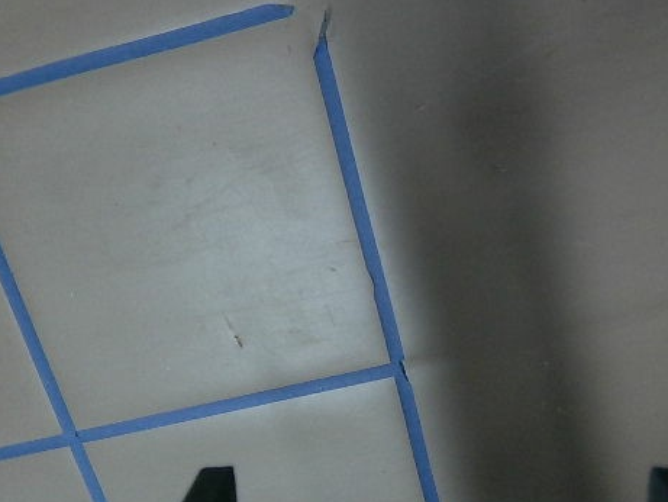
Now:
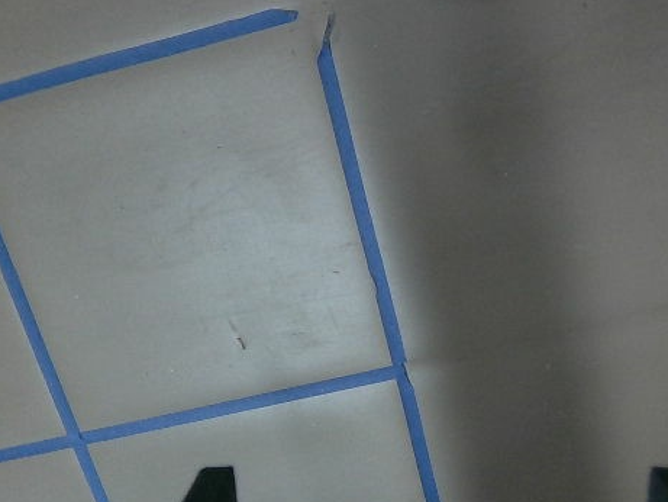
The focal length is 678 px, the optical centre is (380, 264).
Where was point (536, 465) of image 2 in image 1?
[535, 462]
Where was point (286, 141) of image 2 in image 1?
[282, 137]
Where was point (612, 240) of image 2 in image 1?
[611, 236]
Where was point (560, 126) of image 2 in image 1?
[558, 122]
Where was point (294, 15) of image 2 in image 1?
[290, 10]
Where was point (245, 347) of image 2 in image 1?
[242, 345]
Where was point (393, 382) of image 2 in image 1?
[391, 380]
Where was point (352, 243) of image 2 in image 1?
[350, 240]
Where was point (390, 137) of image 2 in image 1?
[387, 133]
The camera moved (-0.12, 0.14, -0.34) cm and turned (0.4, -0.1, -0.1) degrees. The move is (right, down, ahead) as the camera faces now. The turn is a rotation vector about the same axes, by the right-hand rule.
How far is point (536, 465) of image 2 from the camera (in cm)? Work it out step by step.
Match in image 1: (535, 462)
Lens distortion: small
With the camera's turn undone = (535, 462) rotated by (-0.4, 0.1, 0.1) degrees = (536, 468)
Parallax in y = 468 - 465 = 3 px, too small to triangulate
Depth ≈ 48.4 cm
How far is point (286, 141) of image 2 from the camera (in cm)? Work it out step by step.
Match in image 1: (282, 137)
Lens distortion: small
With the camera's turn undone = (282, 137) rotated by (-0.4, 0.1, 0.1) degrees = (284, 142)
Parallax in x = 284 - 286 = -2 px, too small to triangulate
Depth ≈ 42.2 cm
